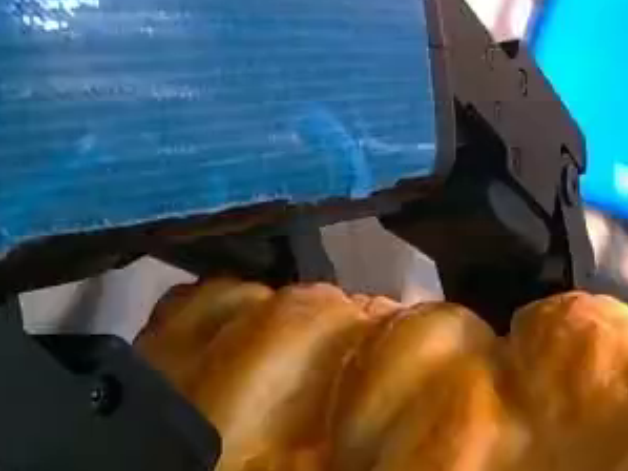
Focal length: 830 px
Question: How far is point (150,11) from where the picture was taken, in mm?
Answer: 67 mm

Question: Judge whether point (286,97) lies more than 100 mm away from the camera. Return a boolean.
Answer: false

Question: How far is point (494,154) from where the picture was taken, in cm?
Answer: 12 cm

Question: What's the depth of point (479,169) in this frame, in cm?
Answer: 12 cm

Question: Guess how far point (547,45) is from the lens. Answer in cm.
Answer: 112 cm

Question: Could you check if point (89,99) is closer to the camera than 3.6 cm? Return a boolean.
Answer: false

